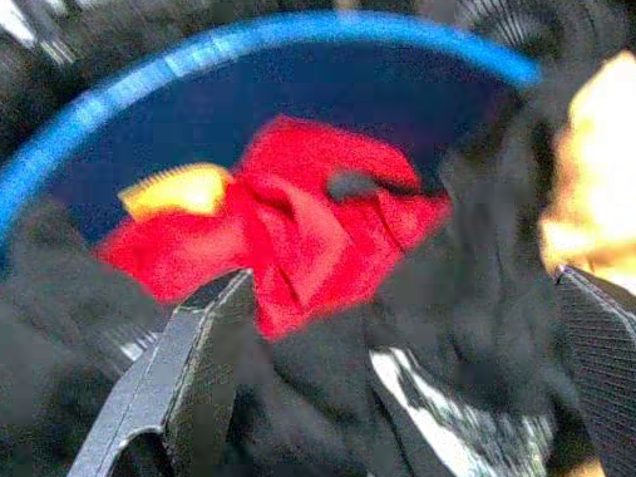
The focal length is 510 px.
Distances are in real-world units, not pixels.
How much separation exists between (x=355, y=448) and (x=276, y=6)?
0.814ft

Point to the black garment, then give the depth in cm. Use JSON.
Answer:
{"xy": [461, 337], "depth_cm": 17.7}

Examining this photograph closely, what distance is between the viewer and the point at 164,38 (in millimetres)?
283

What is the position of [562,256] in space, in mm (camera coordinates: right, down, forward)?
(92, 7, 188)

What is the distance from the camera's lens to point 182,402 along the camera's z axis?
0.07 metres

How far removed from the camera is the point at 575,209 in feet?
0.64

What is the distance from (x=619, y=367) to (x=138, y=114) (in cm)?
26.4

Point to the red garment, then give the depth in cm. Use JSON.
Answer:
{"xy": [296, 217], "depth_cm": 28.5}

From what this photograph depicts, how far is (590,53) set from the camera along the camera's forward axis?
1.891 feet

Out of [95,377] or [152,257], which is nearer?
[95,377]

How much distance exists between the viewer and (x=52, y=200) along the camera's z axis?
0.23 m

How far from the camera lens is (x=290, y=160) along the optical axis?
326mm

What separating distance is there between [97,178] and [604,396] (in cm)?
26.2

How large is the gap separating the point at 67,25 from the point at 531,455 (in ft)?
0.94

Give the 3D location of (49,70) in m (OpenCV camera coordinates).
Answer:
(-0.135, -0.084, 0.258)

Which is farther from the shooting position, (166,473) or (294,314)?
(294,314)

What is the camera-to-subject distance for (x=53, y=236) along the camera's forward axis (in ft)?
0.70

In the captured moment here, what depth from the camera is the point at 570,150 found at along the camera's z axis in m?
0.21

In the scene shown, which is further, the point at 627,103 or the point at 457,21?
the point at 457,21
